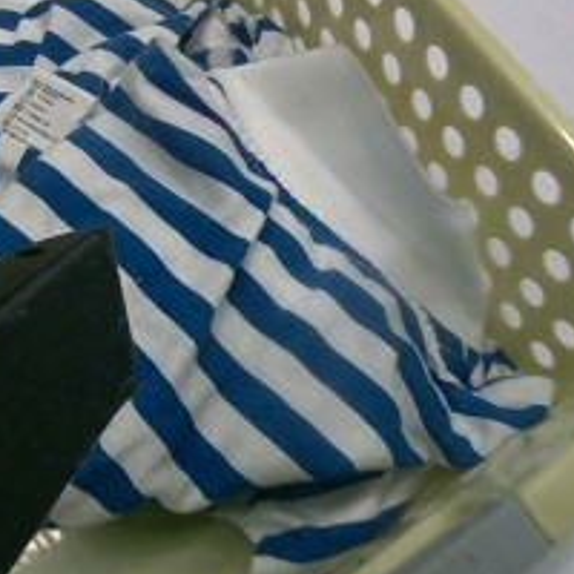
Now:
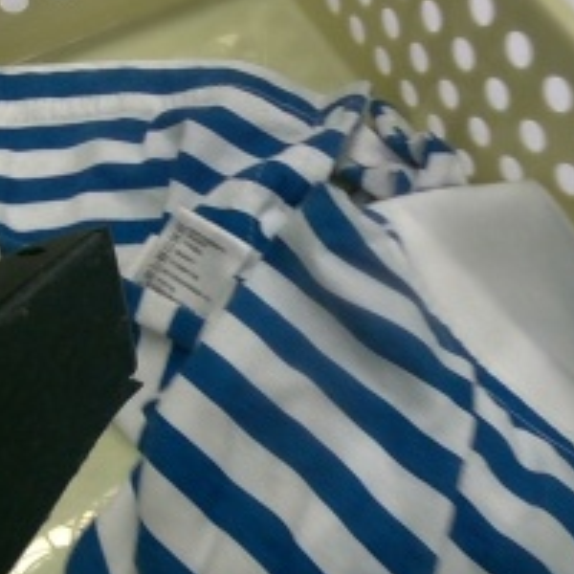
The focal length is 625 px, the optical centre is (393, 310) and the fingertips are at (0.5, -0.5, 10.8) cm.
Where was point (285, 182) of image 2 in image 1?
[133, 51]
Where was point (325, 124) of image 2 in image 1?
[179, 14]
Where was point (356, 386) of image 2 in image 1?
[167, 193]
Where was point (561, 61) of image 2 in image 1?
out of view
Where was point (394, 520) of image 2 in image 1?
[182, 285]
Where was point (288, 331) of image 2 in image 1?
[115, 154]
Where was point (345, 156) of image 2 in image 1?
[195, 41]
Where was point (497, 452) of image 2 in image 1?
[290, 251]
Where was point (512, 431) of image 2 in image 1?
[310, 244]
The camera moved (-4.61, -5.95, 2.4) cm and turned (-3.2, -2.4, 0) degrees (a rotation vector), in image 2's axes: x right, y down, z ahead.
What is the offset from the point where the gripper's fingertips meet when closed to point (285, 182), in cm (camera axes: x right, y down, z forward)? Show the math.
Same point in image 1: (133, 51)
Lens distortion: small
With the camera's turn undone = (133, 51) rotated by (3.2, 2.4, 0) degrees = (157, 14)
Parallax in y = 14 - 182 = -168 px
Pixels from centre = 14 - 310 = -296 px
Depth = (focal length * move down - pixels from centre * move ahead) / parallax = (625 * (-5.95) - (-296) * 2.4) / (-168) = (-3718.75 - (-710.4)) / (-168) = -3008.35 / (-168) = 17.9 cm
Right of the camera = (x - centre x) * depth / focal length = (285 - 393) * 17.9 / 625 = -3.1 cm
Down from the camera = (y - centre y) * depth / focal length = (182 - 310) * 17.9 / 625 = -3.7 cm
Offset = (right, down, depth) - fingertips = (-3.1, -3.7, 17.9) - (0.5, -0.5, 10.8) = (-3.6, -3.2, 7.1) cm
Between the fingers? no
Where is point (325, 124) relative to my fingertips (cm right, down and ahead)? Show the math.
Same point in image 1: (179, 14)
Lens distortion: small
With the camera's turn undone = (179, 14) rotated by (3.2, 2.4, 0) degrees = (202, -26)
Parallax in y = -26 - 124 = -150 px
Pixels from centre = -26 - 310 = -336 px
Depth = (focal length * move down - pixels from centre * move ahead) / parallax = (625 * (-5.95) - (-336) * 2.4) / (-150) = (-3718.75 - (-806.4)) / (-150) = -2912.35 / (-150) = 19.4 cm
Right of the camera = (x - centre x) * depth / focal length = (325 - 393) * 19.4 / 625 = -2.1 cm
Down from the camera = (y - centre y) * depth / focal length = (124 - 310) * 19.4 / 625 = -5.8 cm
Offset = (right, down, depth) - fingertips = (-2.1, -5.8, 19.4) - (0.5, -0.5, 10.8) = (-2.6, -5.3, 8.6) cm
Between the fingers? no
